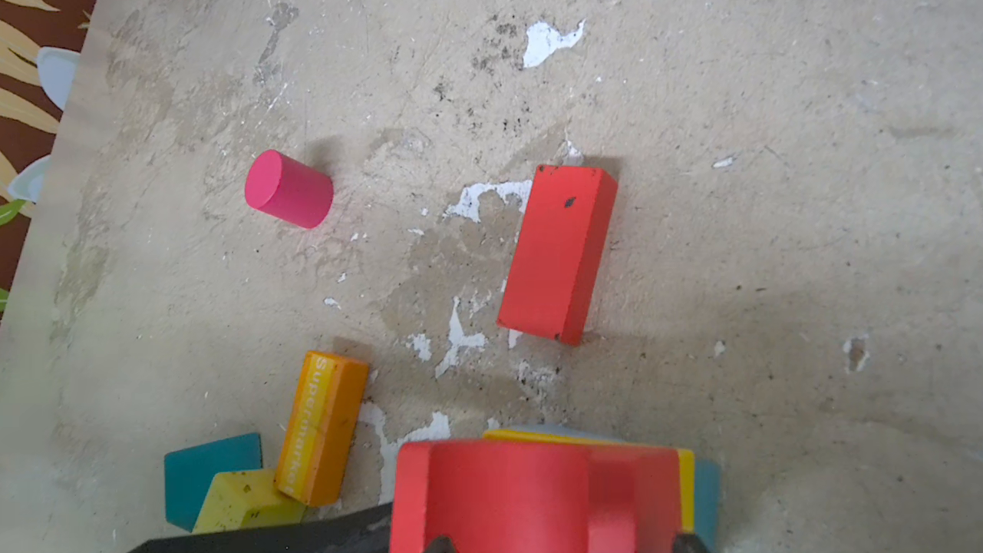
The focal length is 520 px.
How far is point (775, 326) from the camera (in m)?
0.16
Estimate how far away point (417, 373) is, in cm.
22.3
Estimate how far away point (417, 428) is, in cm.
21.6
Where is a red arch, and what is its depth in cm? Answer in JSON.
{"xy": [524, 514], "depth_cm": 11.8}
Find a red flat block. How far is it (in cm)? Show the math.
Pixel: (557, 252)
Edges: (537, 335), (580, 166)
Size in the image = sqrt((580 - 537)^2 + (335 - 166)^2) = 174 px
Physical size ≈ 5.9 cm
Distance = focal length * physical size / size in the image = 520 * 5.9 / 174 = 17.6 cm
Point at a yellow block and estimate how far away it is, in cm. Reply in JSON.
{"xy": [242, 503], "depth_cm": 21.4}
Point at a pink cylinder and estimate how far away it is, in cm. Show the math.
Pixel: (290, 200)
Edges: (276, 217), (302, 164)
Size in the image = sqrt((302 - 276)^2 + (217 - 164)^2) = 59 px
Physical size ≈ 2.8 cm
Distance = focal length * physical size / size in the image = 520 * 2.8 / 59 = 24.7 cm
